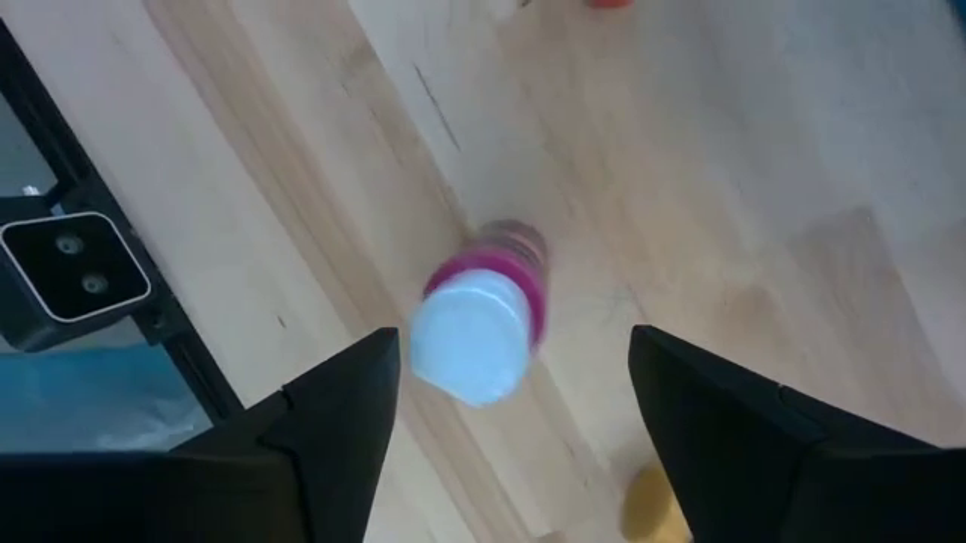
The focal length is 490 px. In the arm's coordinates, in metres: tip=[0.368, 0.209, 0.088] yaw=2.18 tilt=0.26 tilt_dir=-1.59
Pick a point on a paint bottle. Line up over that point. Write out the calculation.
Paint bottle: pixel (480, 314)
Spot straight below the gripper: (528, 351)
Error right in the picture ≈ -0.009 m
Error up in the picture ≈ 0.010 m
Picture right, in the arm's axes = (cos(yaw), sin(yaw)) = (cos(2.18), sin(2.18)) = (-0.572, 0.820)
Picture up, in the arm's axes = (-sin(yaw), cos(yaw)) = (-0.820, -0.572)
Move = error right × picture right + error up × picture up = -0.009 × (-0.572, 0.820) + 0.010 × (-0.820, -0.572) = (-0.003, -0.013) m
New position = tip + move = (0.368, 0.209) + (-0.003, -0.013) = (0.365, 0.196) m
Distance to move = √((-0.003)² + (-0.013)²) = 0.013 m
Lined up before the move (within 0.02 m)? 0.013 < 0.02, so yes
